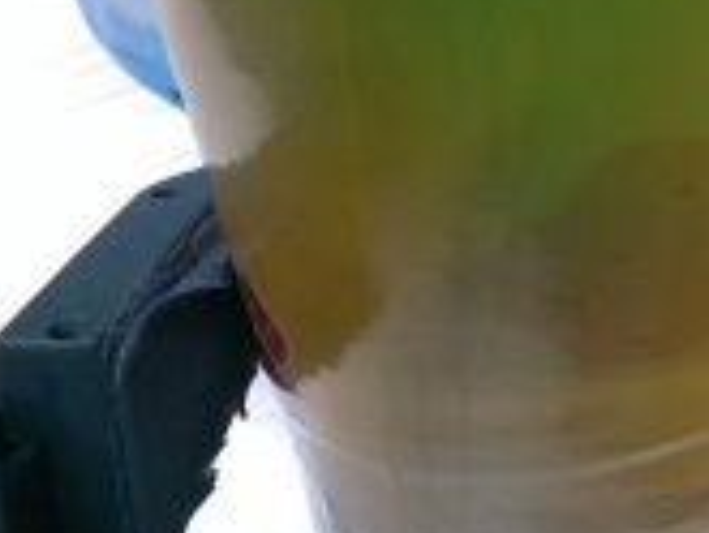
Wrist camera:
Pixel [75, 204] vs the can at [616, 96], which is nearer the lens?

Between pixel [75, 204] and the can at [616, 96], the one that comes first in depth is the can at [616, 96].

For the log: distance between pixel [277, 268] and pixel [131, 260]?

A straight line from pixel [277, 268] to pixel [131, 260] would be 20 mm long.

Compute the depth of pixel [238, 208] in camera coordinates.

Pixel [238, 208] sits 68 mm from the camera.

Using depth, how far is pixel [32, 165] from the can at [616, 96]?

The segment joining pixel [32, 165] and the can at [616, 96] has a length of 364 mm.

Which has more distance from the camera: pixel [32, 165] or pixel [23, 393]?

Seen from the camera, of pixel [23, 393] and pixel [32, 165] the further one is pixel [32, 165].

